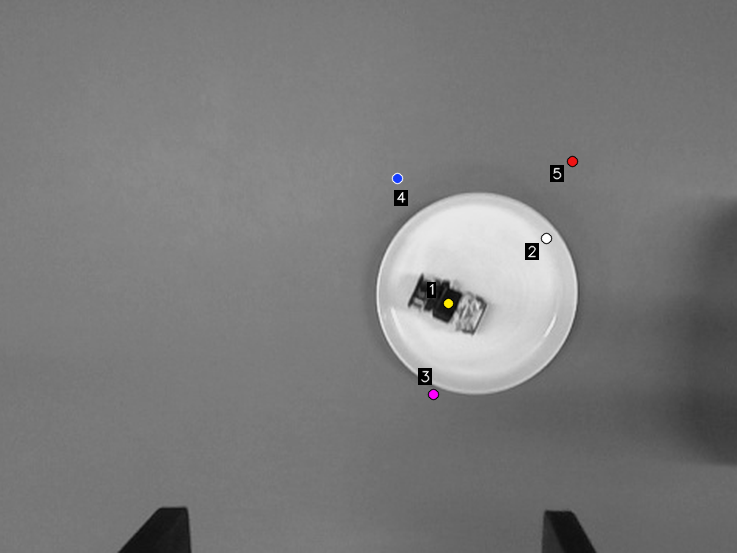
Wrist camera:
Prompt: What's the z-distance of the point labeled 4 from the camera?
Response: Roughly 56.9 centimetres.

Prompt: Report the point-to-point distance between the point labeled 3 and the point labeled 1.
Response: Approximately 10.0 centimetres.

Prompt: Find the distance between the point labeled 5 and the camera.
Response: The depth is 55.4 centimetres.

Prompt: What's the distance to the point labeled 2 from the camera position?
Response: The camera is 54.9 centimetres from the point labeled 2.

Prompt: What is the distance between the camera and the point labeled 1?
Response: About 53.9 centimetres.

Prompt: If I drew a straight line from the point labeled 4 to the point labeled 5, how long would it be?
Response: They're about 16.3 centimetres apart.

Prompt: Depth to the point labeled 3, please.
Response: Maybe 57.8 centimetres.

